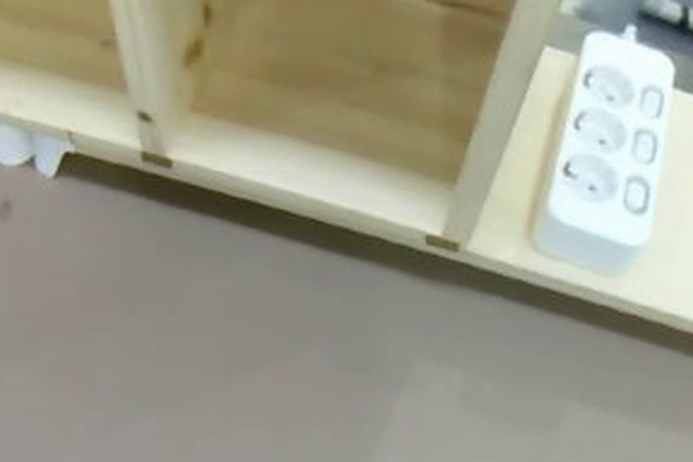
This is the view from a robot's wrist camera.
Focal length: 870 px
1. Ignore everything else; how wide is the white power strip? Don't use digits.
Seven centimetres
